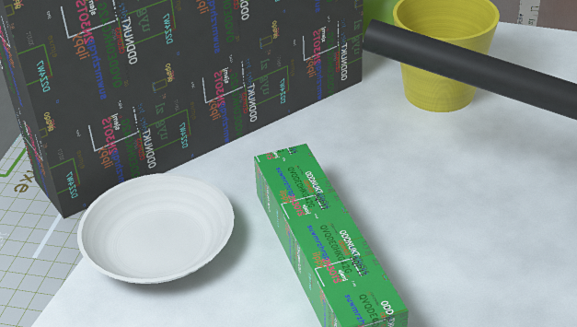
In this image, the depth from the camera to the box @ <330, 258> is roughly 53.7 centimetres.
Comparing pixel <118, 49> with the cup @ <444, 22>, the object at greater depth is the cup @ <444, 22>.
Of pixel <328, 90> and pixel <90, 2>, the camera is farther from pixel <328, 90>.
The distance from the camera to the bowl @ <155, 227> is 61.7 centimetres.
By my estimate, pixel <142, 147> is 64.4 centimetres from the camera.
